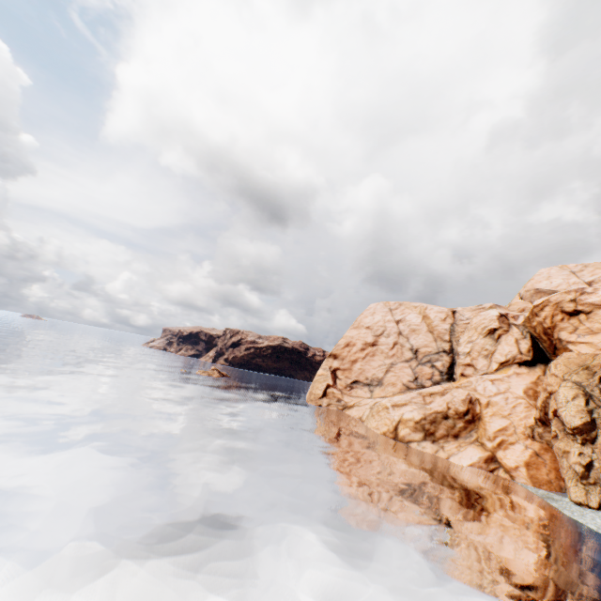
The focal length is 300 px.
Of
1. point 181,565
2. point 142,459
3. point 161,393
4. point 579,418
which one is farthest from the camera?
point 161,393

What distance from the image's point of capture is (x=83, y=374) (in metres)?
45.7

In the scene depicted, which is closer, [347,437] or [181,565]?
[181,565]

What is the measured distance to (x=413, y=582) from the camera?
1277 centimetres

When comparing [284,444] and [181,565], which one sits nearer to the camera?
[181,565]

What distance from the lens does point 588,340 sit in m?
39.5

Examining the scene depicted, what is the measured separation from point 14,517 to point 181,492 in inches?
274

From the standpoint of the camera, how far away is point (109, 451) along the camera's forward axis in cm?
2014

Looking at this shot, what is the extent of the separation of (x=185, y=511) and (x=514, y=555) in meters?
18.0

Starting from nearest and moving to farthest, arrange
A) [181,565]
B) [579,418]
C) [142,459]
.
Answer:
[181,565]
[142,459]
[579,418]

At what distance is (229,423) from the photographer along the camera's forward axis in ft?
109

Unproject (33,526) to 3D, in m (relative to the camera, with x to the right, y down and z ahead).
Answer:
(-10.59, 8.95, 11.91)

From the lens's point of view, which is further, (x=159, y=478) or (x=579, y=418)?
(x=579, y=418)

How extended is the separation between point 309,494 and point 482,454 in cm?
2655

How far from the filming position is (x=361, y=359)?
71.0 m

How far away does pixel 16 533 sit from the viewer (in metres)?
11.4

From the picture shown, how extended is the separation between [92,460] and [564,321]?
186 feet

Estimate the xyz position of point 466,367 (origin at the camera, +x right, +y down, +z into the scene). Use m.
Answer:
(27.78, 11.26, 50.38)

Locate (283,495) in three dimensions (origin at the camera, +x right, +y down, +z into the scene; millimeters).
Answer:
(-1074, 12047, 18578)

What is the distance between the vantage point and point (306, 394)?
229 feet

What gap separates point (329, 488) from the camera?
68.5 feet

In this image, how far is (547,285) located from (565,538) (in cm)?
6096

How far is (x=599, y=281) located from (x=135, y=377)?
90.8 meters
